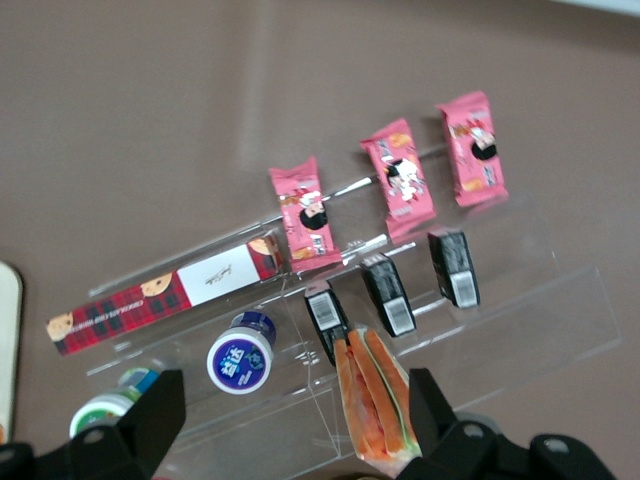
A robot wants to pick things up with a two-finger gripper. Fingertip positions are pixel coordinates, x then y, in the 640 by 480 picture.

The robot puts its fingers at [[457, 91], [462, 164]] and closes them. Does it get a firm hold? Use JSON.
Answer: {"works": false, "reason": "finger_hits_object"}

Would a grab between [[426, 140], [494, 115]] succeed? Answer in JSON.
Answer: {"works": true}

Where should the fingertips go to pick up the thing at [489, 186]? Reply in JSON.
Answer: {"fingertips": [[427, 148], [495, 129]]}

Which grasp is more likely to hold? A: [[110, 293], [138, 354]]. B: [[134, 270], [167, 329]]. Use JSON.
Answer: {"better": "B", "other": "off_balance"}

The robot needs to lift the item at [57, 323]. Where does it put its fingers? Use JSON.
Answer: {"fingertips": [[161, 264], [183, 319]]}

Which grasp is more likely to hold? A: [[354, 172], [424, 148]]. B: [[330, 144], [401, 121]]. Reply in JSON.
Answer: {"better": "A", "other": "slips"}

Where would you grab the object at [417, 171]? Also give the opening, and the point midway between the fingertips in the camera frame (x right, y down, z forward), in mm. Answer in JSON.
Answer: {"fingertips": [[371, 208], [419, 152]], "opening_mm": 87, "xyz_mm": [84, -71, 456]}

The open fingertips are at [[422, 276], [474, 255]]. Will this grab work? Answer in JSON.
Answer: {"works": true}

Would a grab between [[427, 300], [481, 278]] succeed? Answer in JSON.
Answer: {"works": true}

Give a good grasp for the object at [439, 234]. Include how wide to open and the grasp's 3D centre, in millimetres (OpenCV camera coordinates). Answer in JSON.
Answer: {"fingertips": [[421, 276], [477, 259]], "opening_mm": 59, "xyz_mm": [125, 27, 386]}

